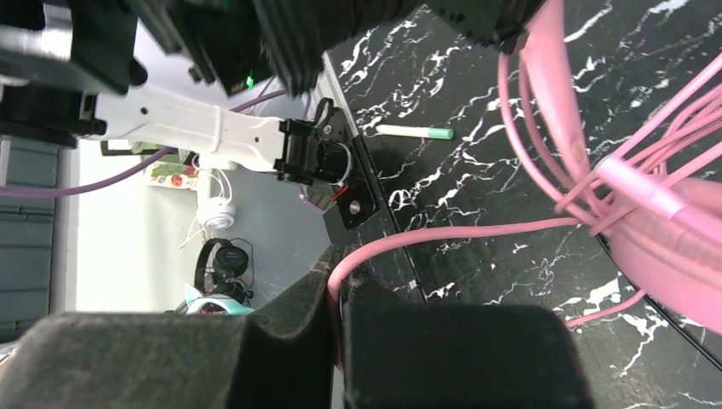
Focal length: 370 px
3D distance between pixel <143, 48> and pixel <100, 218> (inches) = 73
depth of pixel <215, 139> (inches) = 15
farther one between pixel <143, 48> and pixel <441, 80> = pixel <143, 48>
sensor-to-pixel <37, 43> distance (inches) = 4
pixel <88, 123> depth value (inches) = 11
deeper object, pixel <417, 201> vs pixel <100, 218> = pixel <100, 218>
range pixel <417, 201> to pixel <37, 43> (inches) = 16
